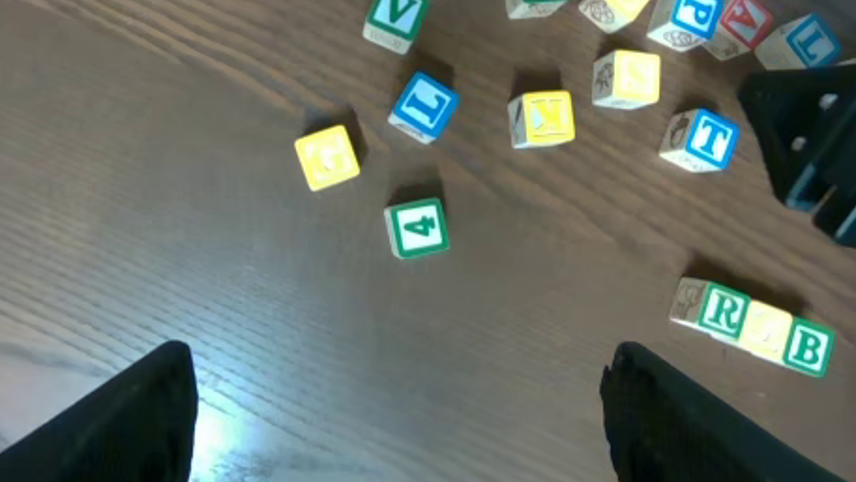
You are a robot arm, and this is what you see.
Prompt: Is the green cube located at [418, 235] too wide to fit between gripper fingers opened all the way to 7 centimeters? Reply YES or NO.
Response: NO

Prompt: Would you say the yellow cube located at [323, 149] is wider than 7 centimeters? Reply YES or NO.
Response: NO

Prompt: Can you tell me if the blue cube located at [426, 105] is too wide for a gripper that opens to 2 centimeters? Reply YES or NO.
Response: YES

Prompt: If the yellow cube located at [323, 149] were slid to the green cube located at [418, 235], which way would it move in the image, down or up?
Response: down

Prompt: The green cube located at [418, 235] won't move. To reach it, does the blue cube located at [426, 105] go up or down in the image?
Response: down

